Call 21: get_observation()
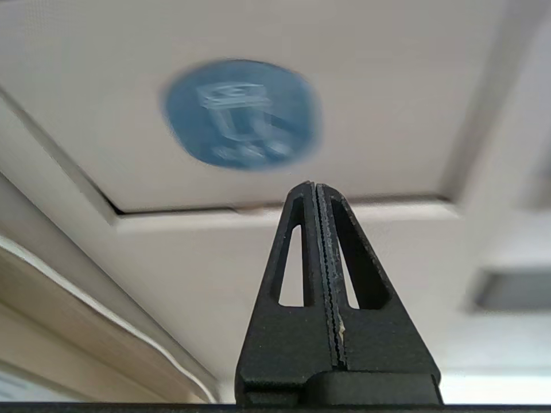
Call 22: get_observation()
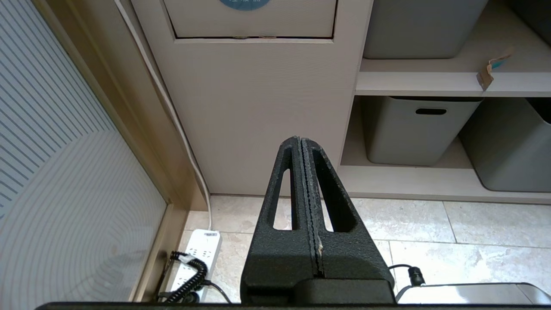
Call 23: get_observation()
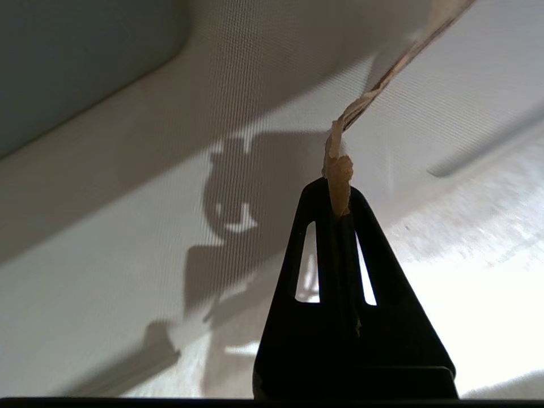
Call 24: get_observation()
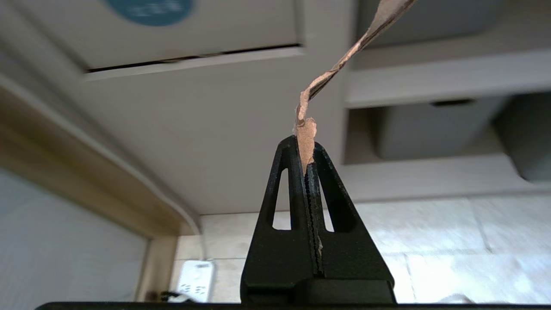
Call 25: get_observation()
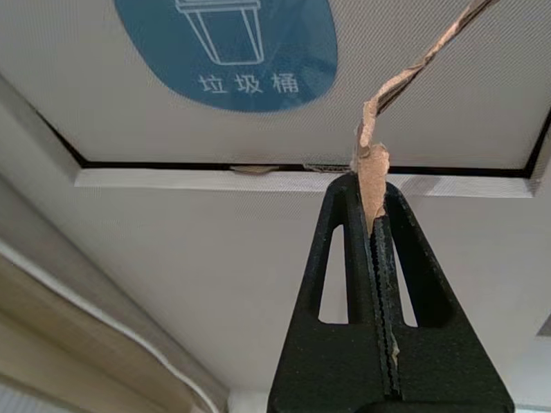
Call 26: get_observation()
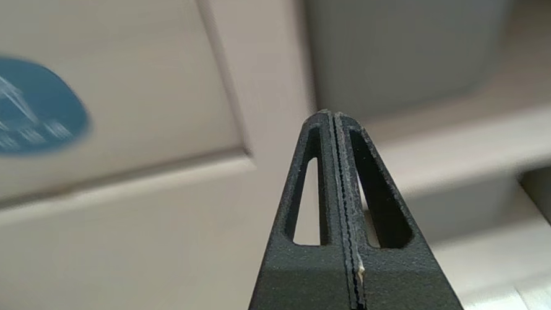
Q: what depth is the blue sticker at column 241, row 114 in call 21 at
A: It's 25.0 centimeters away.
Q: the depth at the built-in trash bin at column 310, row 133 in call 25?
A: Approximately 25.4 centimeters.
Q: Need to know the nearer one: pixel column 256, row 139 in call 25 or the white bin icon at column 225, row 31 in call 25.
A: It's the white bin icon at column 225, row 31 in call 25.
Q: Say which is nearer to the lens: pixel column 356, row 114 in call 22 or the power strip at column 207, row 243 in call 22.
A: The nearer one is the power strip at column 207, row 243 in call 22.
